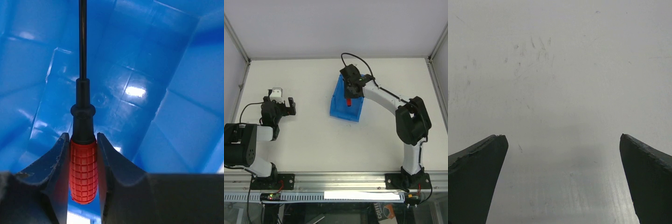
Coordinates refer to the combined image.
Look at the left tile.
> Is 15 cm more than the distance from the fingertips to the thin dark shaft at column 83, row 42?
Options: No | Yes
Yes
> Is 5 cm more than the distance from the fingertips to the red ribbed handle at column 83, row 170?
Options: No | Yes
Yes
